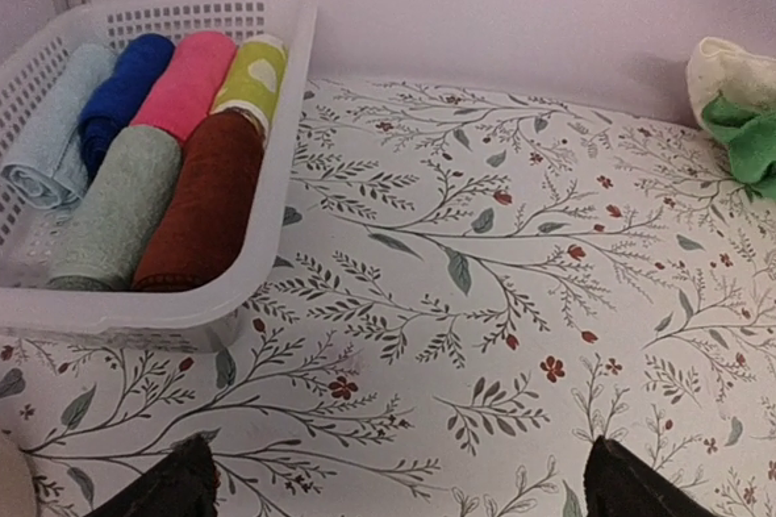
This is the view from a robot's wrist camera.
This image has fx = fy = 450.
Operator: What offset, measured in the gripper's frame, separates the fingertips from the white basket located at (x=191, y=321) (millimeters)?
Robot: left: 73, up: 1, forward: 55
